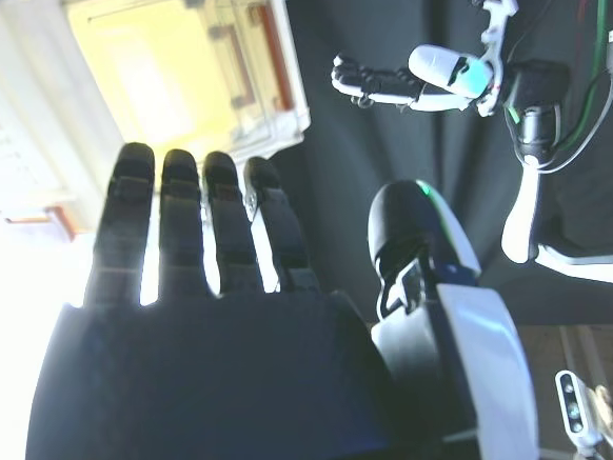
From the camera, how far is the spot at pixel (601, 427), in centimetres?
30.3 centimetres.
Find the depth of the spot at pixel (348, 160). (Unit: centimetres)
83.5 centimetres.
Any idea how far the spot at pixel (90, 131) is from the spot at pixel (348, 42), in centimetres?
68.1 centimetres.
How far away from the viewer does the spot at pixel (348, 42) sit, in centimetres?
72.0 centimetres.
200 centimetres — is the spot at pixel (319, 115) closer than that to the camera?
Yep.
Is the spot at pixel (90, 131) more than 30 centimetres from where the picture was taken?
Nope.
